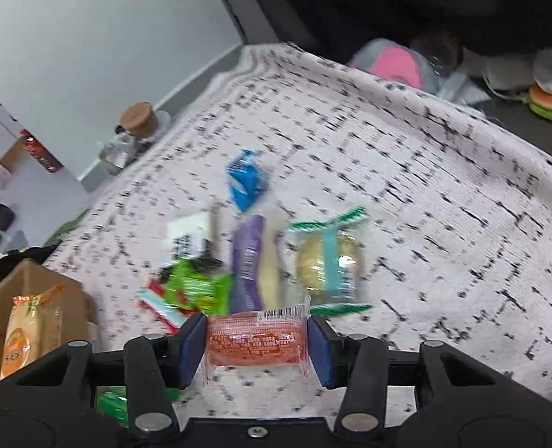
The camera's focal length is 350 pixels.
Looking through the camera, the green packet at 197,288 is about 0.279 meters away.
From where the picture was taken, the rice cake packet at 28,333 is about 0.149 meters away.
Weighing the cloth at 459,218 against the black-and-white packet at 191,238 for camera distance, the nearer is the cloth.
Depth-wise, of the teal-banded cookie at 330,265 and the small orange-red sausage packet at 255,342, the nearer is the small orange-red sausage packet.
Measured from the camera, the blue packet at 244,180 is 0.311 meters away.
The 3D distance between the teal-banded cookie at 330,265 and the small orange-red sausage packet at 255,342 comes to 0.127 meters.
